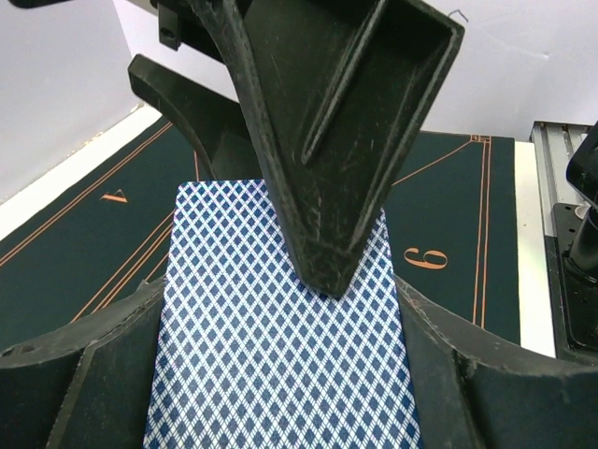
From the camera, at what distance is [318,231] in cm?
10.3

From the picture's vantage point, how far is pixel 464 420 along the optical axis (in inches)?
2.74

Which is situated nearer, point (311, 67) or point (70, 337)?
point (70, 337)

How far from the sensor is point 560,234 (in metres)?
0.426

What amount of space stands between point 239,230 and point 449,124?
2.009 feet

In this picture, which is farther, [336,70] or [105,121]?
[105,121]

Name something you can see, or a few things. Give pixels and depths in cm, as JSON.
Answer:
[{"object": "deck", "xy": [275, 282], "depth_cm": 11.1}]

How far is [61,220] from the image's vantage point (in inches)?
20.93

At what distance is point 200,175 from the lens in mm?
585

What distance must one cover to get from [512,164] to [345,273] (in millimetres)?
526

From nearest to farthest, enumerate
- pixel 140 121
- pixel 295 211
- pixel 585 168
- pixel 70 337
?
pixel 70 337
pixel 295 211
pixel 585 168
pixel 140 121

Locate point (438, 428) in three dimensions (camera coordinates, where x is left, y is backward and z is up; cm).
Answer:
(-2.9, -8.3, -4.2)

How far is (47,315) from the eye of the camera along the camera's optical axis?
0.407 meters

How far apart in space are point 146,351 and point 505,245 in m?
0.417

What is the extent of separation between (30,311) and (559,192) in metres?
0.617

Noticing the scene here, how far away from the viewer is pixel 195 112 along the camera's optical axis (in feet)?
0.571

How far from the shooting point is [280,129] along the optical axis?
105 mm

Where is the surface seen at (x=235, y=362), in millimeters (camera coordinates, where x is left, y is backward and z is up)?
(16, -99, -34)
